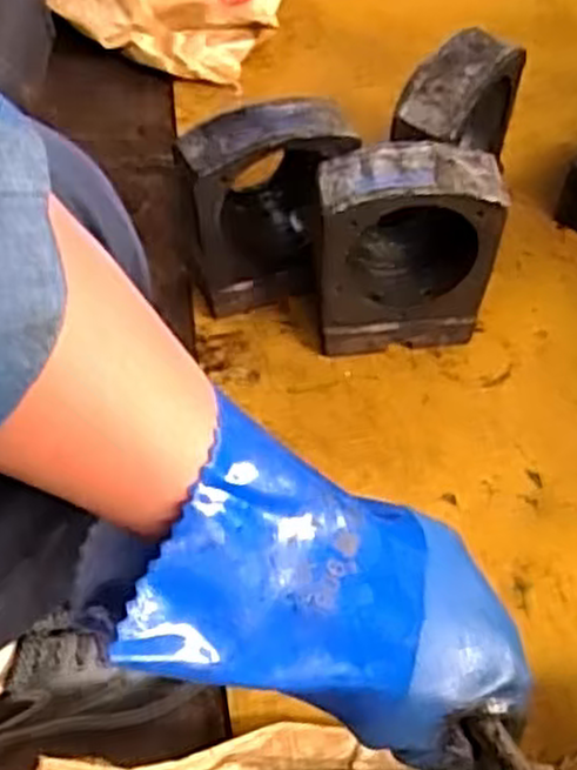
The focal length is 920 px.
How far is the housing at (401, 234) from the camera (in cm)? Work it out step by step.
Endpoints: (416, 140), (416, 347)
True span ≈ 18.9 cm
Apparent span = 347 − 140 = 207 px
Distance from the camera = focal length × true span ÷ apparent span = 920 × 18.9 ÷ 207 = 84.0 cm
